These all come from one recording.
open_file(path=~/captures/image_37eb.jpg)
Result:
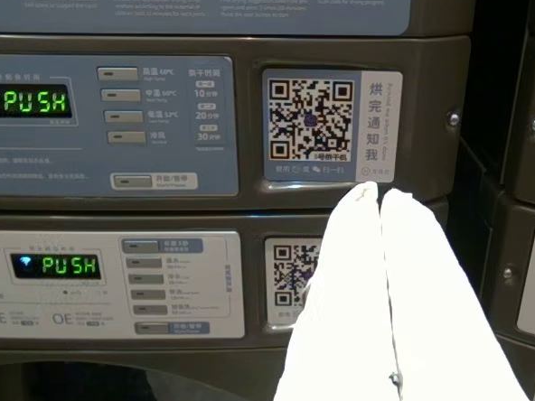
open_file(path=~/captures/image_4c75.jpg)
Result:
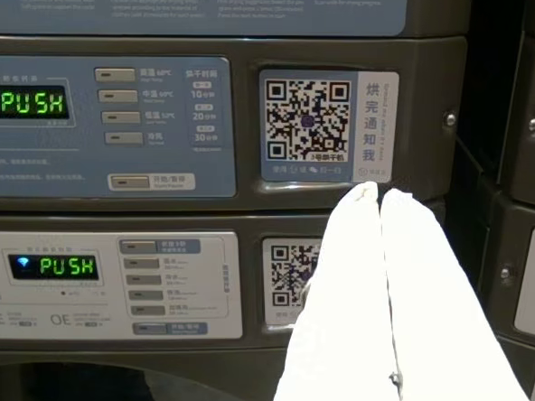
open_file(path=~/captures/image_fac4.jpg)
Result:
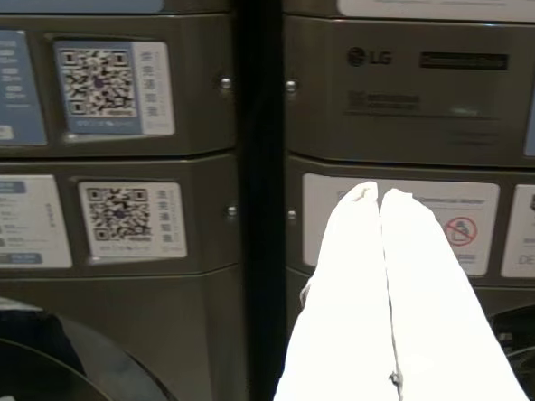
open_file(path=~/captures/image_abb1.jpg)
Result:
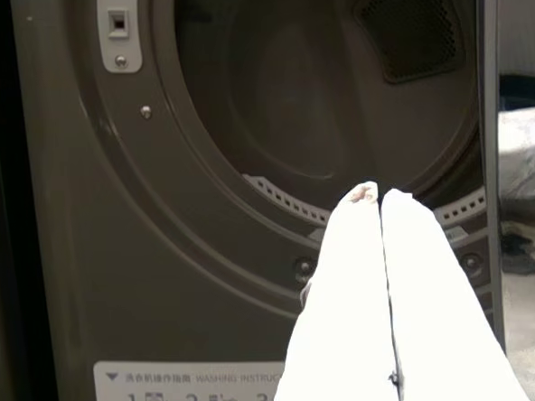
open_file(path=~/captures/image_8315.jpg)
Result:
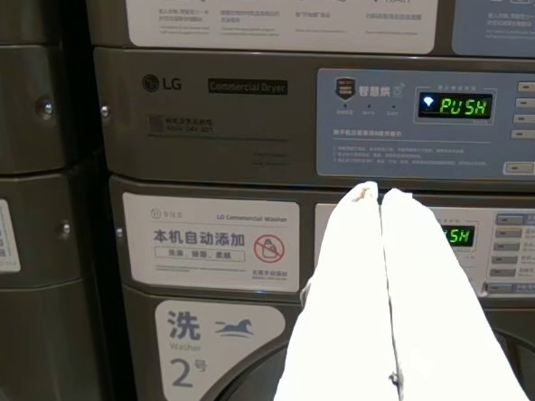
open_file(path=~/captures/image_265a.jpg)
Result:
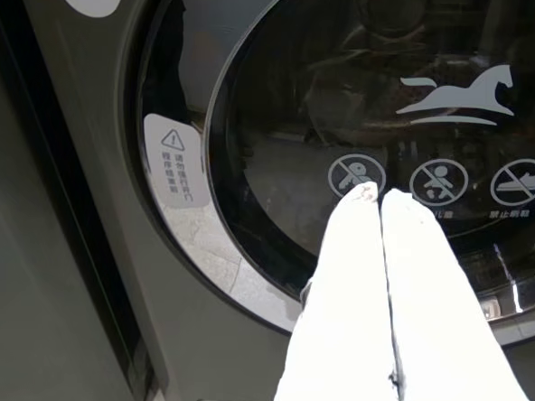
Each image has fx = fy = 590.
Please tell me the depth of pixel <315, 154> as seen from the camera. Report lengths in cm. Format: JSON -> {"answer_cm": 53.3}
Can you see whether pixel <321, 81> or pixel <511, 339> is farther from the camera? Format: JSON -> {"answer": "pixel <511, 339>"}
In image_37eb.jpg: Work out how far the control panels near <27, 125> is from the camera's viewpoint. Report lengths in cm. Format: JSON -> {"answer_cm": 44.8}
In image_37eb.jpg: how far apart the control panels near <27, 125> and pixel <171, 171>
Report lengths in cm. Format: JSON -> {"answer_cm": 10.4}
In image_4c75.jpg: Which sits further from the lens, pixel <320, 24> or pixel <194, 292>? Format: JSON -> {"answer": "pixel <194, 292>"}
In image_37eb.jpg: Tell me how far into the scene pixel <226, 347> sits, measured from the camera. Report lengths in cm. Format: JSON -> {"answer_cm": 52.6}
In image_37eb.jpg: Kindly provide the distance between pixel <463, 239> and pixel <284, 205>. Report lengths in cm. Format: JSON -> {"answer_cm": 19.2}
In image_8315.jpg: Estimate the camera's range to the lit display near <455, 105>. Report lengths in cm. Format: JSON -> {"answer_cm": 56.8}
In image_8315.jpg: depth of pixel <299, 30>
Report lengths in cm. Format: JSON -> {"answer_cm": 56.3}
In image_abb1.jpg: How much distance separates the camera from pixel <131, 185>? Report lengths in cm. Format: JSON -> {"answer_cm": 55.9}
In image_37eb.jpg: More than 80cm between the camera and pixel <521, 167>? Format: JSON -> {"answer": false}
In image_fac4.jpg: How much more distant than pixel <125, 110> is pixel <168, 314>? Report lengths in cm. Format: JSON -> {"answer_cm": 9.7}
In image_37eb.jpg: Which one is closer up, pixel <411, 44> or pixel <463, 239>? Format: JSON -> {"answer": "pixel <411, 44>"}
